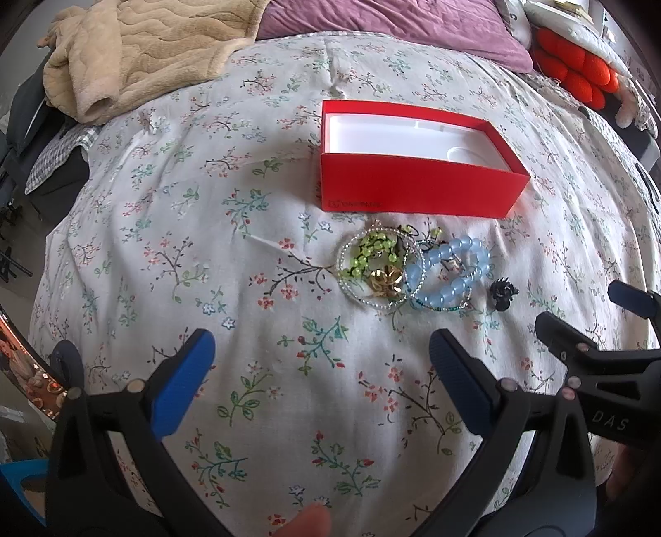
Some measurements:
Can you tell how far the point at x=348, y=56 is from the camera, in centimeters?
31.6
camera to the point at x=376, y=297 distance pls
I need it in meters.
0.172
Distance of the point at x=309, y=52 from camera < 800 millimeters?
Yes.
